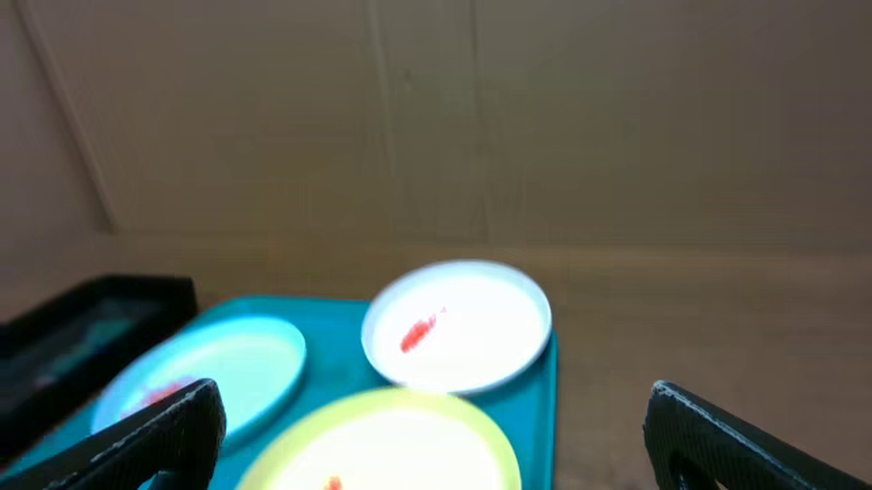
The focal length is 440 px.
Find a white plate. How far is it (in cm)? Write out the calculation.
Location: (458, 319)
Endpoints: (363, 326), (551, 326)
Size in pixels = 551 − 363 = 188 px
Physical size ≈ 18.5 cm
Distance = focal length × physical size / size in pixels = 440 × 18.5 / 188 = 43.3 cm
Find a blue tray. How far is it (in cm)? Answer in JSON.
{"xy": [519, 403], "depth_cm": 36.4}
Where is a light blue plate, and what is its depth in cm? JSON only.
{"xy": [247, 351], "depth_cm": 47.0}
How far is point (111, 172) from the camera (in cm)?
89.5
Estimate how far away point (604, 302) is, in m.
0.488
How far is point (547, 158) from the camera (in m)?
0.601
